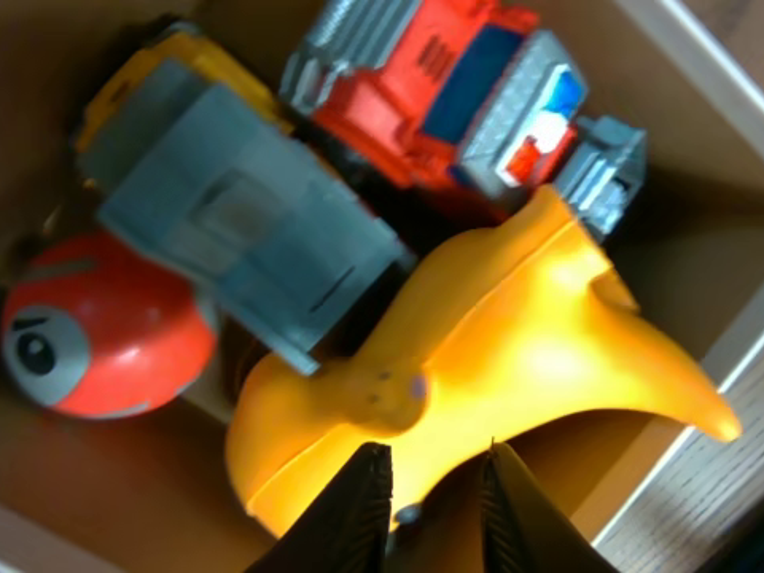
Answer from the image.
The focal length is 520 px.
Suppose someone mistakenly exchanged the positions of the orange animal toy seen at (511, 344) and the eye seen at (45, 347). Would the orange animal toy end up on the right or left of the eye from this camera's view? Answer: Left
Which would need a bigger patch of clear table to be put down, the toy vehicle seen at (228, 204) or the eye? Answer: The toy vehicle
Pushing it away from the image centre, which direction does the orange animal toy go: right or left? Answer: Right
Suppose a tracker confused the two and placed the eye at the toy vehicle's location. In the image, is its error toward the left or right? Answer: Right
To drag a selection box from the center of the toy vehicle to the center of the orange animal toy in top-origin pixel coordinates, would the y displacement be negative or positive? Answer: Positive
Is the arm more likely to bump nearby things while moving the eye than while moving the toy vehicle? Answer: No
